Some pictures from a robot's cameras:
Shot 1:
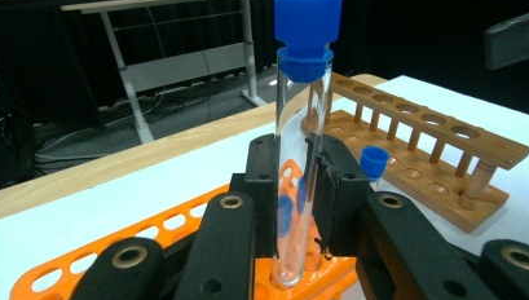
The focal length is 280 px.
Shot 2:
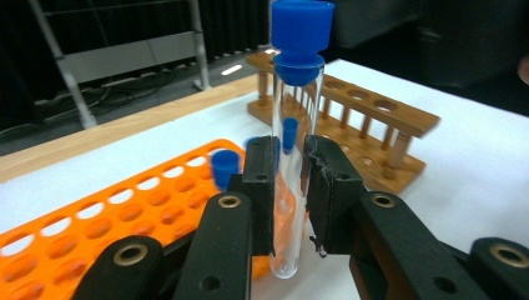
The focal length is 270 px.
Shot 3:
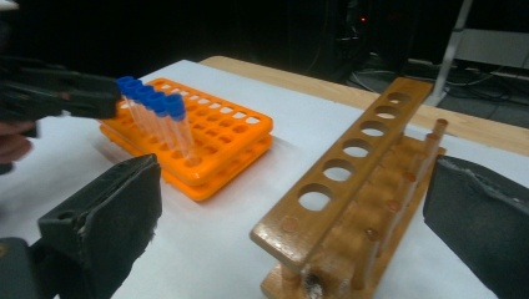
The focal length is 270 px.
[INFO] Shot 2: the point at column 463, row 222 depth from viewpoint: 25.1 cm
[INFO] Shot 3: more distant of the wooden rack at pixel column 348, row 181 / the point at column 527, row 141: the point at column 527, row 141
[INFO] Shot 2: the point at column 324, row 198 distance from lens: 7.4 cm
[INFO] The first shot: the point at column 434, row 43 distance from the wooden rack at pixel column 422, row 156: 93.7 cm
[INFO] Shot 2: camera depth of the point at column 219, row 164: 13.8 cm
